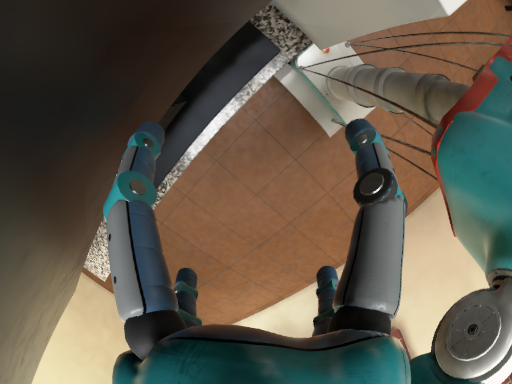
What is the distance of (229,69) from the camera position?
280 mm

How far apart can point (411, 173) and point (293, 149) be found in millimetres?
1012

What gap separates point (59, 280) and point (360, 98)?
0.884 meters

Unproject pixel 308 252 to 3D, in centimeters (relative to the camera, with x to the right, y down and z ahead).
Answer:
(45.3, 52.2, 179.2)

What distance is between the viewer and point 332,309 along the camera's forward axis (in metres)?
0.104

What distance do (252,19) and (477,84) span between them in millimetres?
340

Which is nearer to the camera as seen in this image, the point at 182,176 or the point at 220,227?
the point at 182,176

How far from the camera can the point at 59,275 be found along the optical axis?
0.121 m

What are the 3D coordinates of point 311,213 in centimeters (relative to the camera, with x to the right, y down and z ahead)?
(41.6, 16.1, 158.8)

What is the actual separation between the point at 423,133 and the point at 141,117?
1802 millimetres

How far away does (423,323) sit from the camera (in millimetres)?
962

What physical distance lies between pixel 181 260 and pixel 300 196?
3.944ft

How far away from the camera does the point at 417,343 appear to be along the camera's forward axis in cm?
89.8

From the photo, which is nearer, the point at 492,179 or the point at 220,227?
the point at 492,179

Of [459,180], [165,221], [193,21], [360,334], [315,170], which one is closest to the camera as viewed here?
[360,334]

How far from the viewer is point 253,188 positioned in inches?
58.27

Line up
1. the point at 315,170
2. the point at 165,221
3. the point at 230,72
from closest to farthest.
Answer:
1. the point at 230,72
2. the point at 315,170
3. the point at 165,221

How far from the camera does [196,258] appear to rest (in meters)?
1.821

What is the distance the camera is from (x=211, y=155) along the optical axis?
135.9 centimetres

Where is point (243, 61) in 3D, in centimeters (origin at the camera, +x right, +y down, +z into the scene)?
(-1.8, -18.8, 27.4)

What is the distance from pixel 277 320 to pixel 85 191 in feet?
7.740

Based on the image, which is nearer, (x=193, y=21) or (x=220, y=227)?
(x=193, y=21)

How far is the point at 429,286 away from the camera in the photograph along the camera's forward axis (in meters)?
1.099
